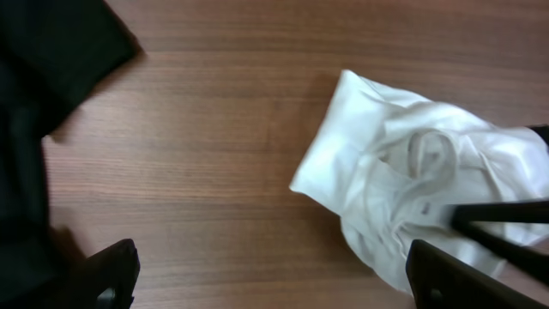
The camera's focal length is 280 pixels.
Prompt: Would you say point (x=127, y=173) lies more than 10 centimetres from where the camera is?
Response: Yes

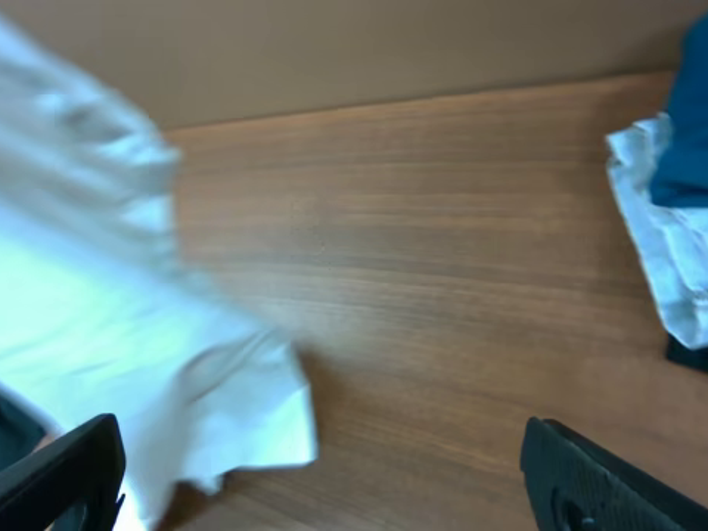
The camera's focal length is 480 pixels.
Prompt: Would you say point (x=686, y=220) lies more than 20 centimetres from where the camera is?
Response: Yes

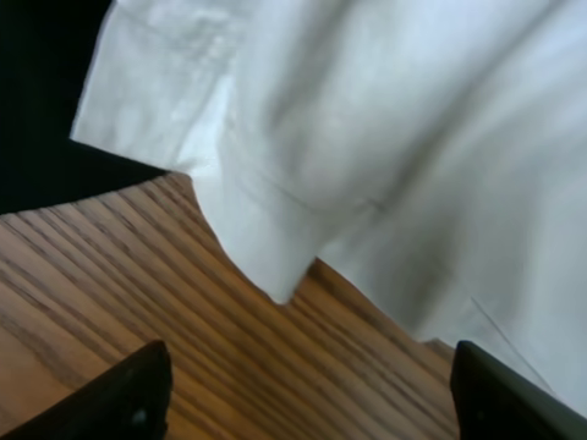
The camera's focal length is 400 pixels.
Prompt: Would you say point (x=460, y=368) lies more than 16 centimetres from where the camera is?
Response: No

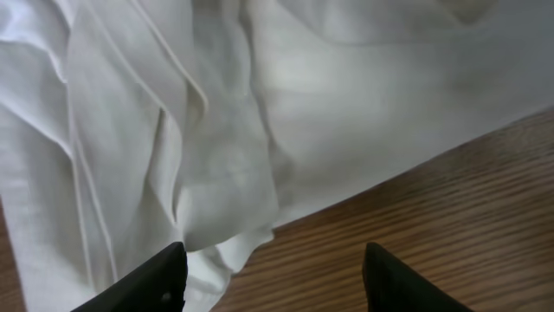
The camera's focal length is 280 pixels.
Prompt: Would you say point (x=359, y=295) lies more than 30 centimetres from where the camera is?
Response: No

